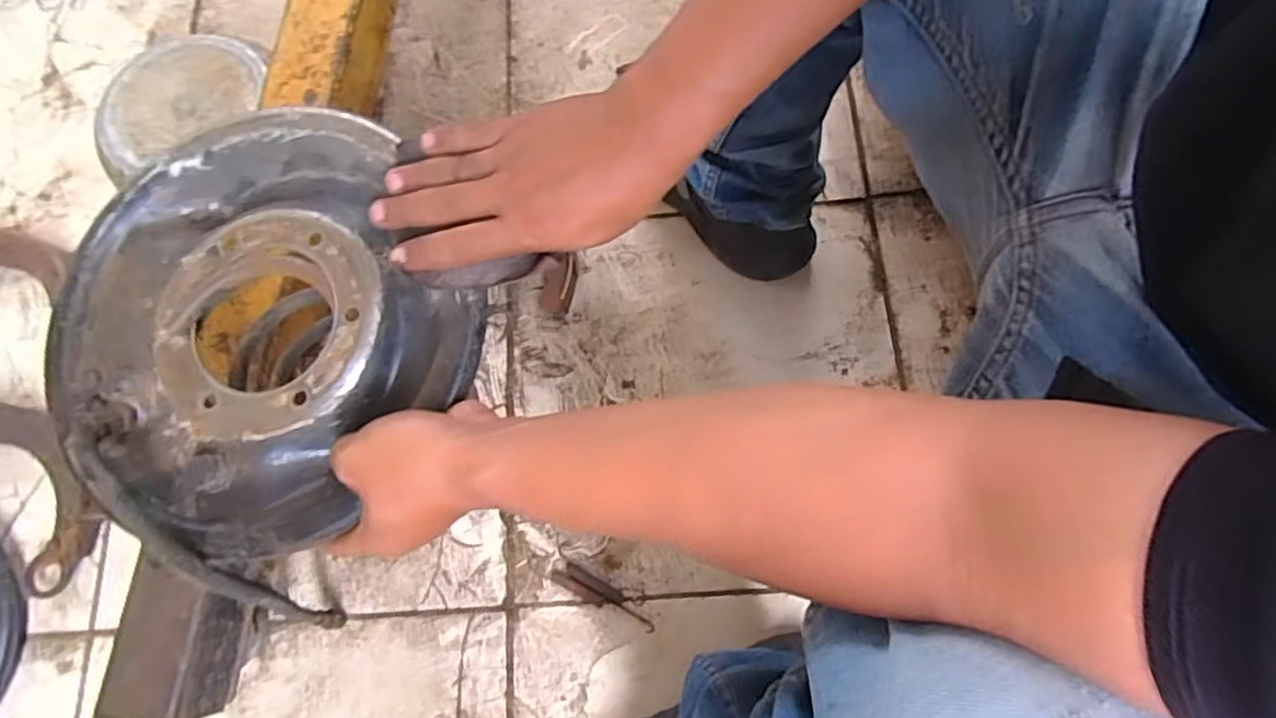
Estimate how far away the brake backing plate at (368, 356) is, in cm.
39.3
